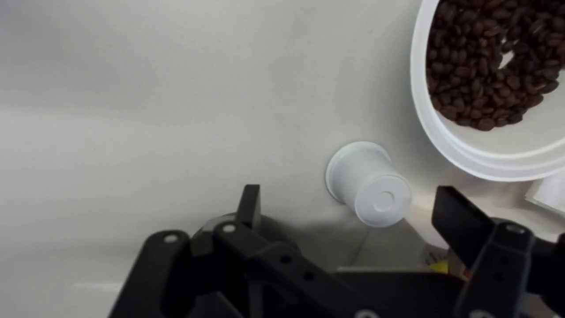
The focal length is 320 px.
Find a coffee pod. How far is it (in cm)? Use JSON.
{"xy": [370, 184], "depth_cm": 19.0}
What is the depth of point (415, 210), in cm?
25.6
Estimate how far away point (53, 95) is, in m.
0.196
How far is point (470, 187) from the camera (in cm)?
25.6
